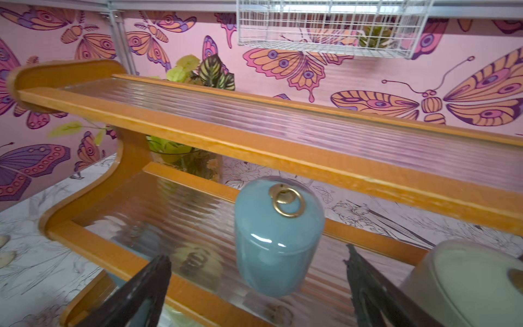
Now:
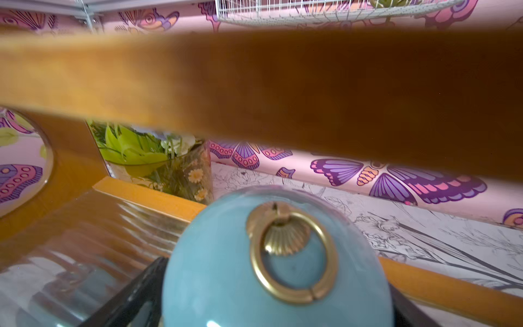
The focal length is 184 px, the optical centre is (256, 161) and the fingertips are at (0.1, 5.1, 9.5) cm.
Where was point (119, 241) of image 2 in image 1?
[164, 206]
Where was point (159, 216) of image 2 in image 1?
[194, 192]
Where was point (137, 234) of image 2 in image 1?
[175, 203]
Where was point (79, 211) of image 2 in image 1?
[137, 185]
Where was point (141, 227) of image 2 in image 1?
[178, 198]
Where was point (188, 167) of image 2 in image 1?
[207, 157]
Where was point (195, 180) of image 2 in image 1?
[212, 167]
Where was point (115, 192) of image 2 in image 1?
[159, 173]
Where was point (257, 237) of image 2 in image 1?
[274, 197]
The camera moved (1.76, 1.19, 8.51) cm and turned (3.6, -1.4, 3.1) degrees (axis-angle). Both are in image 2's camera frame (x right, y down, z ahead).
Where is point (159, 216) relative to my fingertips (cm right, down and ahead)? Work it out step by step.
Same point in image 1: (194, 192)
Lens distortion: small
Corrected for the turn = (194, 192) rotated by (-3.6, 1.4, -3.1) degrees = (200, 207)
Shift in x = 200 - 159 = 41 px
Pixels from centre = 200 - 256 = -56 px
Depth = (focal length * move right - pixels from centre * move ahead) / shift = (184 * 1.76 - (-56) * 8.51) / 41 = (323.84 - (-476.56)) / 41 = 800.4 / 41 = 19.5 cm
Right of the camera: about -10.3 cm
Down from the camera: about 5.5 cm
Offset = (right, down, depth) - fingertips = (-10.3, 5.5, 19.5) - (0.1, 5.1, 9.5) = (-10.4, 0.4, 10.0) cm
Between the fingers? no
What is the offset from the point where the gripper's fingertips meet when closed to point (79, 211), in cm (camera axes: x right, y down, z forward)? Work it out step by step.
Same point in image 1: (137, 185)
Lens distortion: small
Corrected for the turn = (137, 185) rotated by (-3.6, 1.4, -3.1) degrees = (144, 203)
Shift in x = 144 - 79 = 65 px
Pixels from centre = 144 - 256 = -112 px
Depth = (focal length * move right - pixels from centre * move ahead) / shift = (184 * 1.76 - (-112) * 8.51) / 65 = (323.84 - (-953.12)) / 65 = 1276.96 / 65 = 19.6 cm
Right of the camera: about -19.0 cm
Down from the camera: about 5.0 cm
Offset = (right, down, depth) - fingertips = (-19.0, 5.0, 19.6) - (0.1, 5.1, 9.5) = (-19.1, -0.1, 10.1) cm
Between the fingers? no
